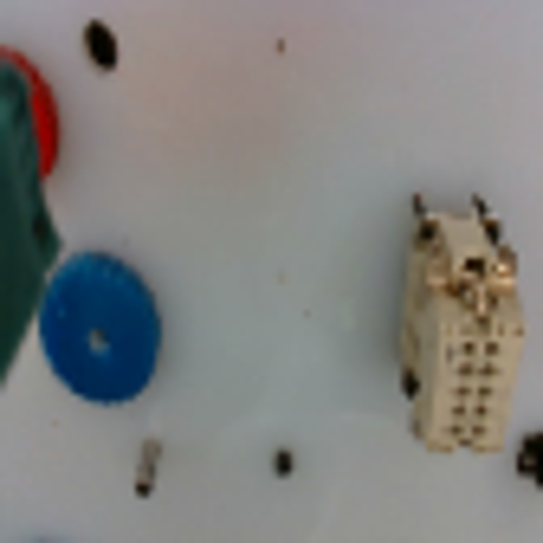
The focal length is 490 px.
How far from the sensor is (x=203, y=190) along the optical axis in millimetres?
245

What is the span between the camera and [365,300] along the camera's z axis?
0.254 m

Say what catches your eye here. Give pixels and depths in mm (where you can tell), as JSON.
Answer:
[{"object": "red gear", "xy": [48, 126]}, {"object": "blue gear", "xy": [100, 319], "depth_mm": 273}]

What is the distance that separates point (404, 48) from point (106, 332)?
219 mm

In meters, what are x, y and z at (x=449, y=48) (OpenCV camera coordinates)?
(0.081, -0.103, 0.207)

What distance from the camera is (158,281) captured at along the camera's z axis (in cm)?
26.5

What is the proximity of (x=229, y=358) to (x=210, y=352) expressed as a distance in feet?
0.038

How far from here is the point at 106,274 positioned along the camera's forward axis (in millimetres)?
262

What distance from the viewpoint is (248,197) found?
0.246 metres

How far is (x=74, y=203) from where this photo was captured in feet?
0.838

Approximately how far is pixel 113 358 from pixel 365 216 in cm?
16.7

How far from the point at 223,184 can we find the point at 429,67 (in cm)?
11.5

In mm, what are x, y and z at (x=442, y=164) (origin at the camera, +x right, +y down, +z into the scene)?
(81, -52, 226)

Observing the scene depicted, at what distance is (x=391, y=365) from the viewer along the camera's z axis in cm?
26.9

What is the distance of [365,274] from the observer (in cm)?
24.9
